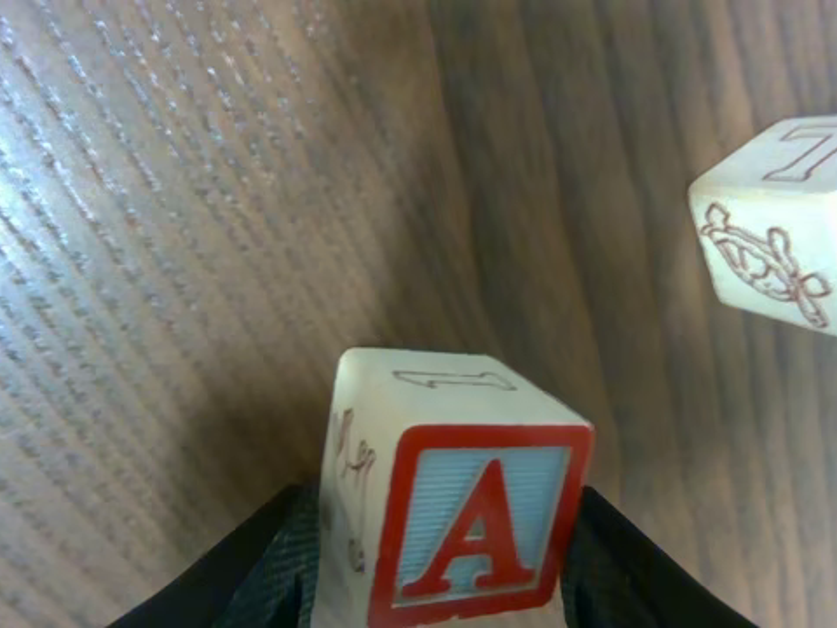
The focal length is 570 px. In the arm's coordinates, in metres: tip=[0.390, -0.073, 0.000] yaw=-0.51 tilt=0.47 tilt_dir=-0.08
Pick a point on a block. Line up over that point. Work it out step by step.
Block: pixel (827, 210)
Where the gripper would land: (430, 515)
Gap right in the image ≈ 0.059 m
Gap up in the image ≈ 0.052 m
Image right, in the arm's axes = (cos(yaw), sin(yaw)) = (cos(-0.51), sin(-0.51)) = (0.873, -0.488)
Image up, in the arm's axes = (-sin(yaw), cos(yaw)) = (0.488, 0.873)
Move = gap right * image right + gap up * image up = 0.059 * (0.873, -0.488) + 0.052 * (0.488, 0.873) = (0.077, 0.017) m
Goal = tip + move = (0.390, -0.073) + (0.077, 0.017) = (0.467, -0.056) m
Distance to move = sqrt(0.077^2 + 0.017^2) = 0.079 m
Lined up before the move (within 0.02 m)? 0.079 >= 0.02, so no
